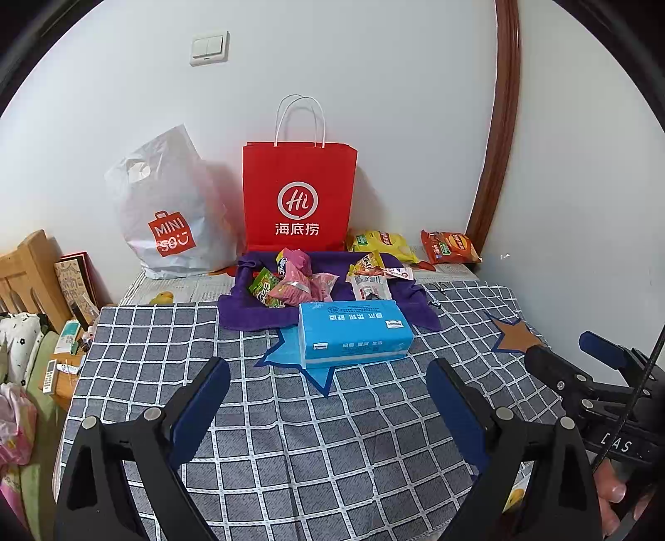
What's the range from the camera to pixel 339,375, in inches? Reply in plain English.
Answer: Pixel 339,375 appears at a camera distance of 13 inches.
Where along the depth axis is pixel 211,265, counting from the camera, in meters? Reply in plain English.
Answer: Pixel 211,265 is at a depth of 0.52 meters.
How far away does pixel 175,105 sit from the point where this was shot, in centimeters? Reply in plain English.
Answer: The camera is separated from pixel 175,105 by 39 centimeters.
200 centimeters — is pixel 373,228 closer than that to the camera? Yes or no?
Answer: yes
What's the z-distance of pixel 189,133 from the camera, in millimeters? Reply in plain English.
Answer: Measured from the camera, pixel 189,133 is 440 millimeters away.
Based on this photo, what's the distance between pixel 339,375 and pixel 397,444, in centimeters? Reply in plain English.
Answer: Pixel 339,375 and pixel 397,444 sit about 13 centimeters from each other.
